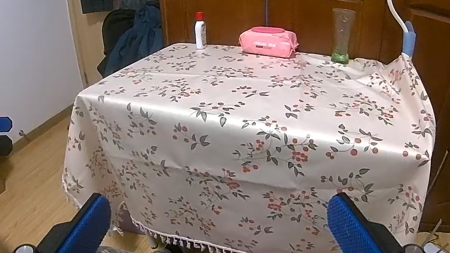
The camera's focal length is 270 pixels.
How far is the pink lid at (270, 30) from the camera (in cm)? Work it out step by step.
Actual size ≈ 10.7 cm
Opposite edges: (251, 29), (285, 31)
Size in pixels = √((285 - 251)² + (31 - 29)²) = 34 px
Depth = focal length · actual size / size in pixels = 270 · 10.7 / 34 = 85.0 cm
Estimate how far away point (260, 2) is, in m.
0.82
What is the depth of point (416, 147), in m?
0.36
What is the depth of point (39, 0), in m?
1.63
